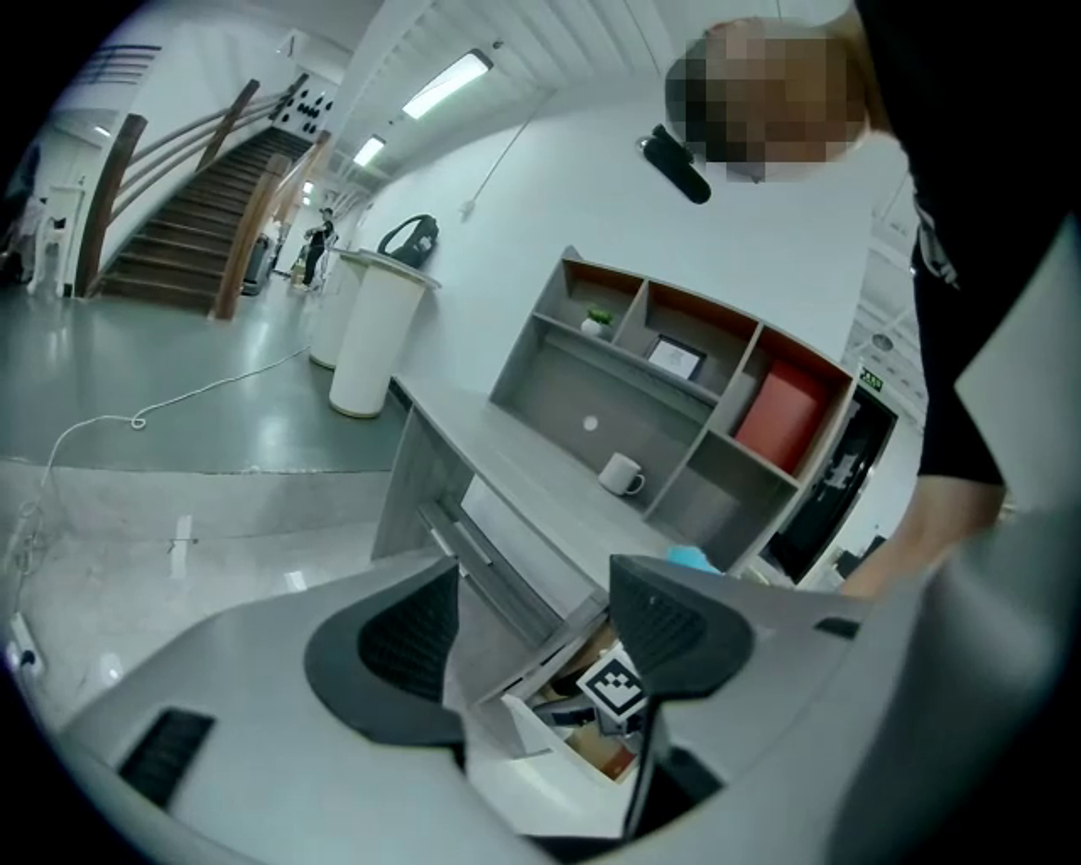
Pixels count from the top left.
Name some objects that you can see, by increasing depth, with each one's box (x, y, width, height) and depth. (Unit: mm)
light blue object: [667, 546, 54, 28], 454 mm
white mug: [598, 453, 47, 44], 656 mm
white picture frame: [647, 336, 59, 44], 674 mm
small green potted plant: [579, 307, 34, 34], 712 mm
gray desk with shelves: [373, 250, 483, 448], 784 mm
white round pedestal: [329, 253, 108, 164], 973 mm
white round pedestal: [309, 258, 58, 112], 1233 mm

